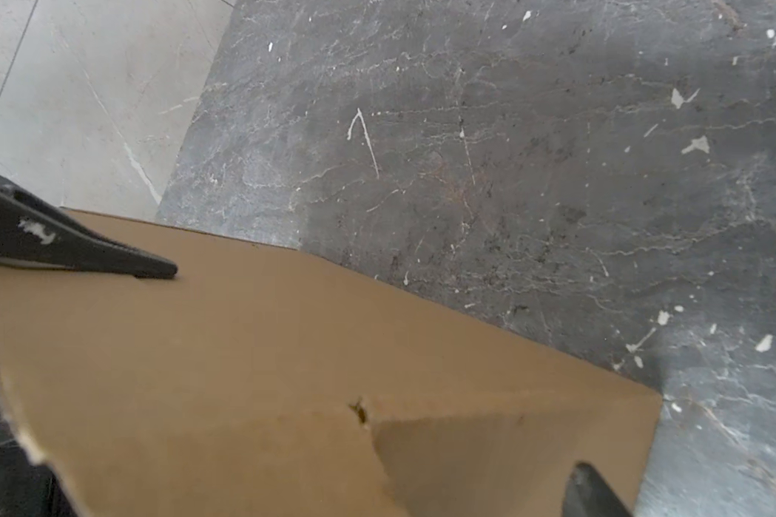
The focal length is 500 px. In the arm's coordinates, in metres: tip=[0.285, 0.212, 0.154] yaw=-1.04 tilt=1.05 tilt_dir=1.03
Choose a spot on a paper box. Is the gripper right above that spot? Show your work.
Paper box: at (315, 447)
Where the gripper would land: (428, 483)
Offset right in the image ≈ -0.003 m
Offset up in the image ≈ 0.007 m
Image right, in the arm's axes = (cos(yaw), sin(yaw)) = (cos(-1.04), sin(-1.04)) = (0.506, -0.862)
Image up, in the arm's axes = (-sin(yaw), cos(yaw)) = (0.862, 0.506)
Move = offset right * image right + offset up * image up = -0.003 * (0.506, -0.862) + 0.007 * (0.862, 0.506) = (0.005, 0.006) m
Goal = tip + move = (0.285, 0.212) + (0.005, 0.006) = (0.290, 0.218) m
Distance to move = sqrt(0.005^2 + 0.006^2) = 0.008 m
Lined up (within 0.02 m)? 0.008 < 0.02, so yes
